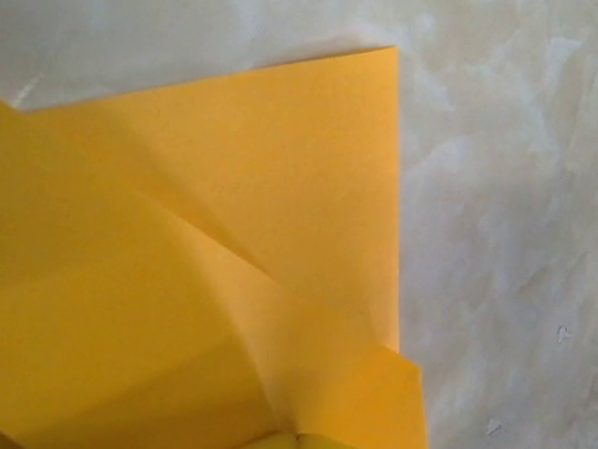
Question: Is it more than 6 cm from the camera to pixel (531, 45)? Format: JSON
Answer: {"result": true}

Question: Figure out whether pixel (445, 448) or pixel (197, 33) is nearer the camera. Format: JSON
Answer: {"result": "pixel (197, 33)"}

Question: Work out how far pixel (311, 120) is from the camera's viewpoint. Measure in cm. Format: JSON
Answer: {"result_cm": 8.0}

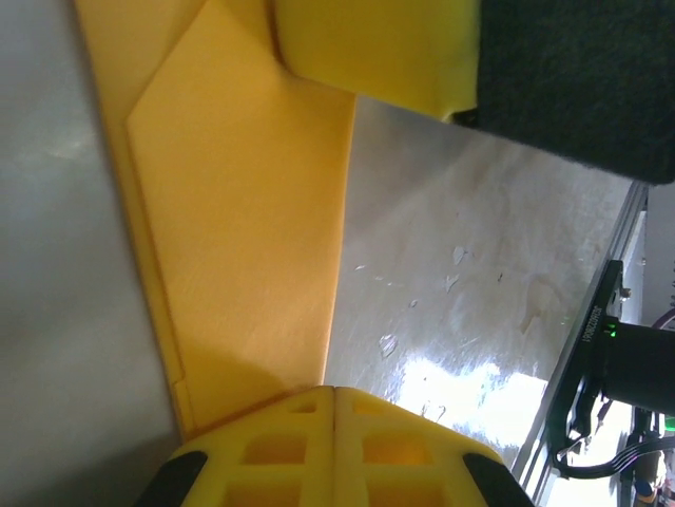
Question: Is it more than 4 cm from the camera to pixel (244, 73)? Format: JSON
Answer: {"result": true}

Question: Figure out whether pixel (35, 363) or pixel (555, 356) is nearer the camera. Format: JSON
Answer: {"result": "pixel (35, 363)"}

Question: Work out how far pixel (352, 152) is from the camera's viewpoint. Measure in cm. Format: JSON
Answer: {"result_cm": 9.9}

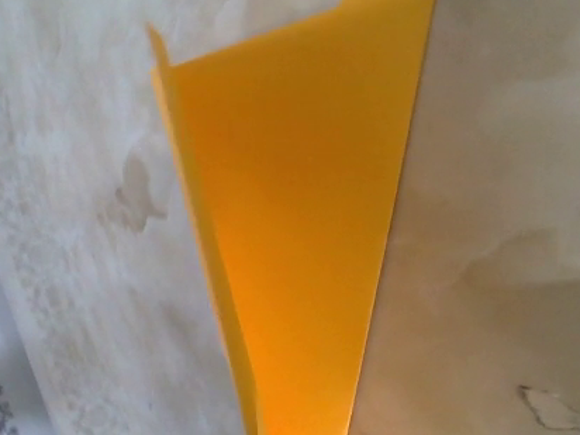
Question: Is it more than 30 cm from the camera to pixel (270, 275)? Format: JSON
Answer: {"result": false}

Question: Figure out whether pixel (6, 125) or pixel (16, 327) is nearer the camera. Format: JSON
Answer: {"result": "pixel (6, 125)"}

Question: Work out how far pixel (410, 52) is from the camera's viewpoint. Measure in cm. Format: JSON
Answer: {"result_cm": 9.5}

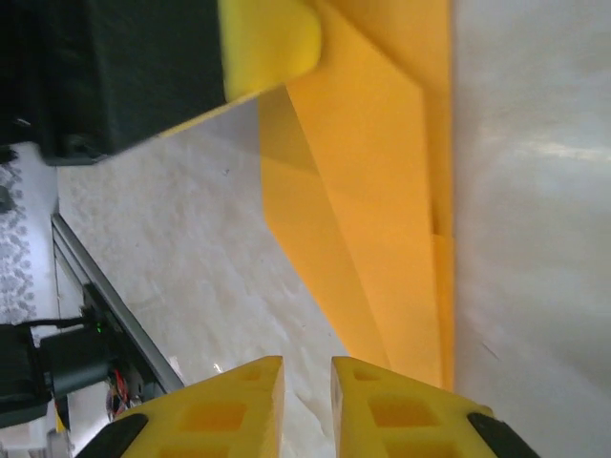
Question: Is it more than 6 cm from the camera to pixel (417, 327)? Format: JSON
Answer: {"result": true}

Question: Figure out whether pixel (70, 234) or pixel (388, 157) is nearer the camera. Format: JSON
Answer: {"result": "pixel (388, 157)"}

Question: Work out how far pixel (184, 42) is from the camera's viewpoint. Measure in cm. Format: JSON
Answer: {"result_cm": 9.3}

